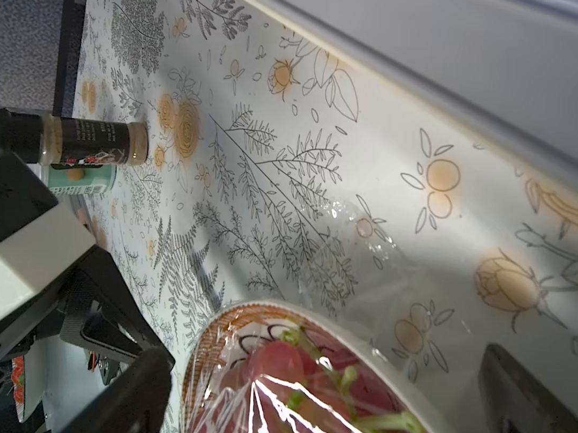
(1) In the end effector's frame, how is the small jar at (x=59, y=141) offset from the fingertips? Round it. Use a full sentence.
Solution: Go 21 centimeters to the left, 3 centimeters down and 20 centimeters forward.
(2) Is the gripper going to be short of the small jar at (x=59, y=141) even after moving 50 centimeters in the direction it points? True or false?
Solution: false
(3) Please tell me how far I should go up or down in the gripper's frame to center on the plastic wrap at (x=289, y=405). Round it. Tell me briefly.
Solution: The gripper should go 4 centimeters down.
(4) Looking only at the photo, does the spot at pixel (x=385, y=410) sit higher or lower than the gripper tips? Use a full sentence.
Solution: The spot at pixel (x=385, y=410) is lower in the photo.
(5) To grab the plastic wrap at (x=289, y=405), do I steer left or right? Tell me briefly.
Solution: Left, that's it.
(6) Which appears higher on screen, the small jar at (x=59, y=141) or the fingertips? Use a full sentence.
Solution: The small jar at (x=59, y=141) is higher in the image.
